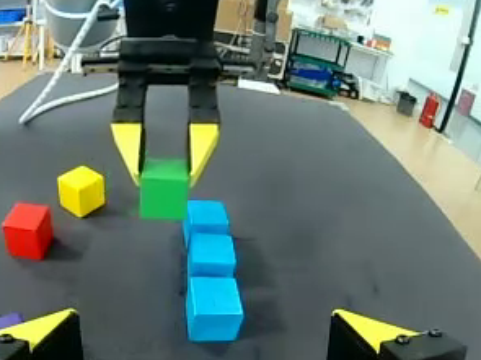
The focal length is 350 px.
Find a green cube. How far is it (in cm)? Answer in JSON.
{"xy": [165, 175], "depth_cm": 21.0}
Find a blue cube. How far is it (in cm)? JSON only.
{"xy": [212, 300], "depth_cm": 19.7}
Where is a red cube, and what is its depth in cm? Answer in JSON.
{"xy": [28, 223], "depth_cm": 22.2}
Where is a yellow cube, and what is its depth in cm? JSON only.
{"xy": [82, 186], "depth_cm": 27.3}
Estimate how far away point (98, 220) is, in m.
0.29
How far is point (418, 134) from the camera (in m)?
3.41
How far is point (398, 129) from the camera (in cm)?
340.1
